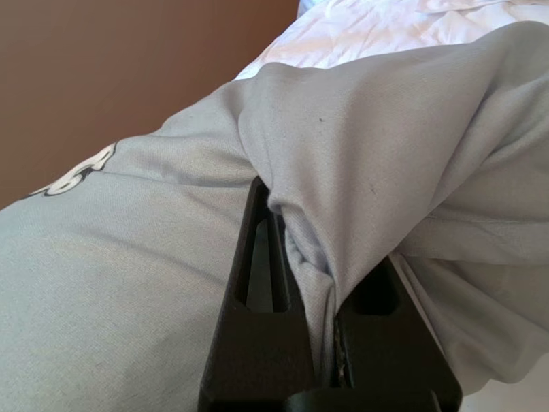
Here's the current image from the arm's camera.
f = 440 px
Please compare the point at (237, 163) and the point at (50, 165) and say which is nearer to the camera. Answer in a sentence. Out of the point at (237, 163) and the point at (50, 165), closest to the camera is the point at (237, 163).
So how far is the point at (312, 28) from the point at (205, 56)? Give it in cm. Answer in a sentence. From the point at (312, 28) to the point at (205, 56) it is 94 cm.
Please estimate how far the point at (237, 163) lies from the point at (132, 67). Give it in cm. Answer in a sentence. The vector from the point at (237, 163) to the point at (132, 67) has a length of 155 cm.
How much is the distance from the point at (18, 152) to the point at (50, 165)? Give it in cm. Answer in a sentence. The straight-line distance between the point at (18, 152) and the point at (50, 165) is 11 cm.
